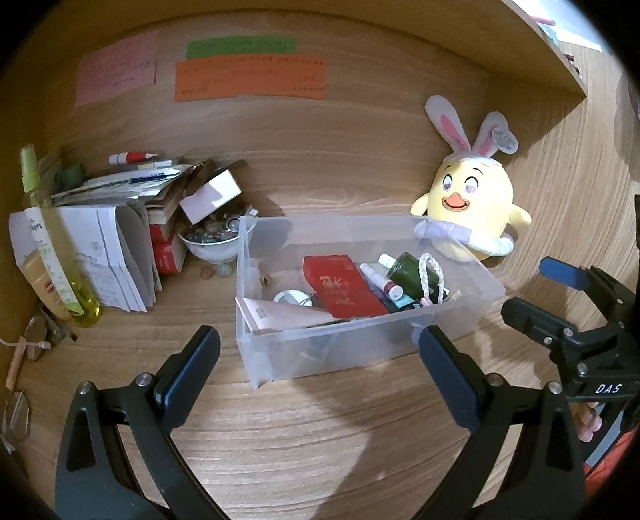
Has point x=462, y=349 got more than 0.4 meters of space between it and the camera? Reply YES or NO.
NO

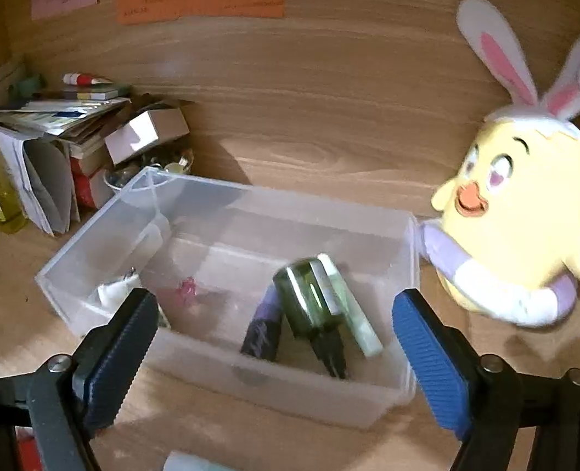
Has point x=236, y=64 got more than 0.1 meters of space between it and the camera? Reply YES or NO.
YES

